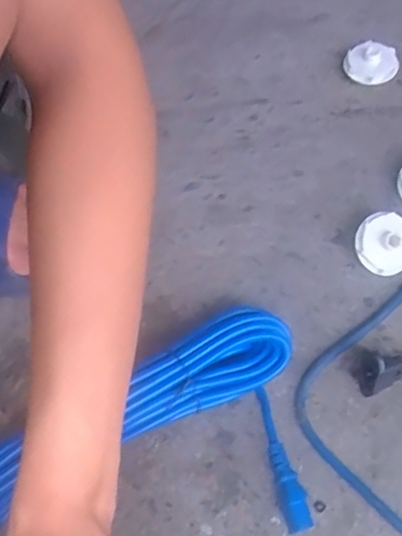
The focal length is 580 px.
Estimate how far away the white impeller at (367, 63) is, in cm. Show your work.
Edges: (342, 63), (399, 63)
Physical size ≈ 5.9 cm
Apparent size = 399 - 342 = 57 px
Distance from the camera = focal length · physical size / apparent size = 580 · 5.9 / 57 = 60.0 cm
